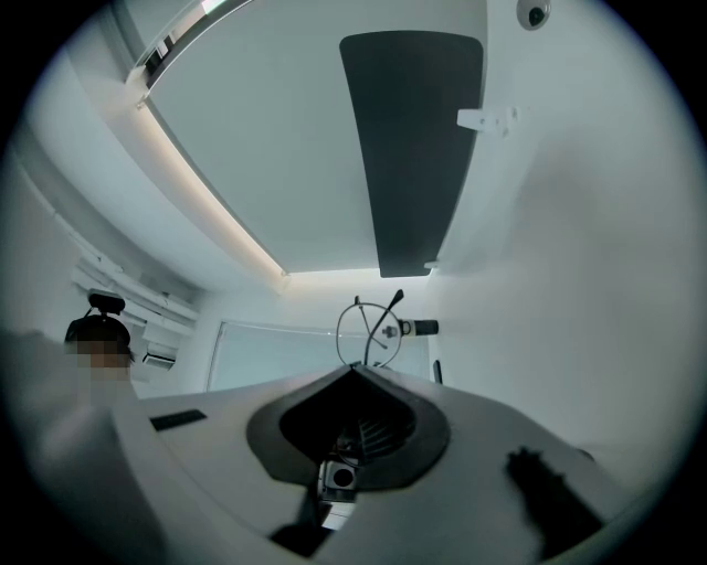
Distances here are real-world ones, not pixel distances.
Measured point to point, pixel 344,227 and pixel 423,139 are 50.2 centimetres apart.
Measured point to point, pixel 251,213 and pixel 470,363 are 98.9 centimetres apart.
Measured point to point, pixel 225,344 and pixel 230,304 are 35.2 centimetres apart.
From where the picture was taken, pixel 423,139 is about 26.6 centimetres away.
